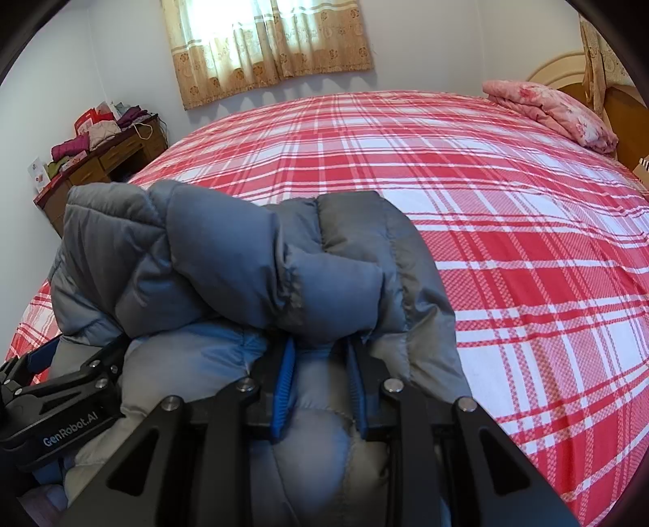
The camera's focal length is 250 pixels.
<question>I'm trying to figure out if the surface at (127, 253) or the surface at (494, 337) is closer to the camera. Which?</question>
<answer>Going with the surface at (127, 253).</answer>
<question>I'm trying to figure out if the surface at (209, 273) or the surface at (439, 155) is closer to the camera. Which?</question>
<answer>Going with the surface at (209, 273).</answer>
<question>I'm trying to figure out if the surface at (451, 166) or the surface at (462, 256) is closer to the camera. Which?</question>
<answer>Going with the surface at (462, 256).</answer>
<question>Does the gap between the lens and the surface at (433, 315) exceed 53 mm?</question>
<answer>yes</answer>
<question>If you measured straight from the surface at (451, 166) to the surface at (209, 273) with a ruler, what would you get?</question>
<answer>Straight line: 300 mm.</answer>
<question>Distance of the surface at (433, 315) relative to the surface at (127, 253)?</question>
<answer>My estimate is 149 mm.</answer>
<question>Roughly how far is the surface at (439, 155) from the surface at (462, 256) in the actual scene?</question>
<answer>It's about 203 mm.</answer>
